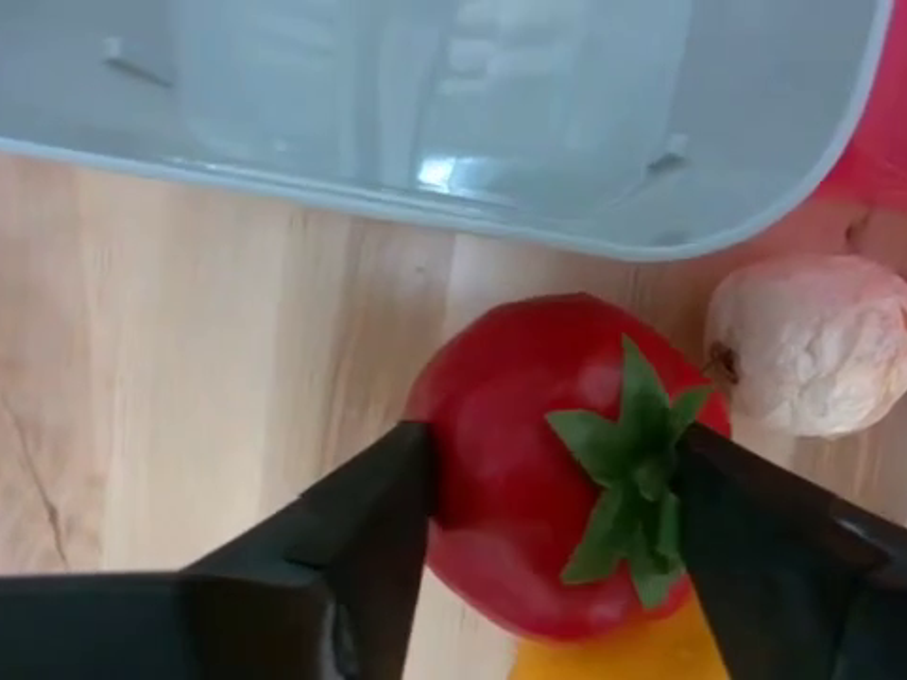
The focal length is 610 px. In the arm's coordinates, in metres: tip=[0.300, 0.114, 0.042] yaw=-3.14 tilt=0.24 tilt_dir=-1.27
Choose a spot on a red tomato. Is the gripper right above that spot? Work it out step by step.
Red tomato: pixel (531, 365)
Spot straight below the gripper: (550, 453)
Offset right in the picture ≈ -0.003 m
Offset up in the picture ≈ 0.017 m
Picture right, in the arm's axes = (cos(yaw), sin(yaw)) = (cos(-3.14), sin(-3.14)) = (-1.000, -0.002)
Picture up, in the arm's axes = (-sin(yaw), cos(yaw)) = (0.002, -1.000)
Move = offset right · picture right + offset up · picture up = -0.003 · (-1.000, -0.002) + 0.017 · (0.002, -1.000) = (0.003, -0.017) m
Goal = tip + move = (0.300, 0.114) + (0.003, -0.017) = (0.303, 0.097) m
Distance to move = √(0.003² + (-0.017)²) = 0.017 m
Lined up (within 0.02 m)? 0.017 < 0.02, so yes
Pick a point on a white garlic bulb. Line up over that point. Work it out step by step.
White garlic bulb: pixel (824, 331)
Spot straight below the gripper: (550, 453)
Offset right in the picture ≈ 0.052 m
Offset up in the picture ≈ 0.021 m
Picture right, in the arm's axes = (cos(yaw), sin(yaw)) = (cos(-3.14), sin(-3.14)) = (-1.000, -0.002)
Picture up, in the arm's axes = (-sin(yaw), cos(yaw)) = (0.002, -1.000)
Move = offset right · picture right + offset up · picture up = 0.052 · (-1.000, -0.002) + 0.021 · (0.002, -1.000) = (-0.052, -0.021) m
Goal = tip + move = (0.300, 0.114) + (-0.052, -0.021) = (0.248, 0.093) m
Distance to move = √((-0.052)² + (-0.021)²) = 0.056 m
Lined up before moving (within 0.02 m)? 0.056 ≥ 0.02, so no
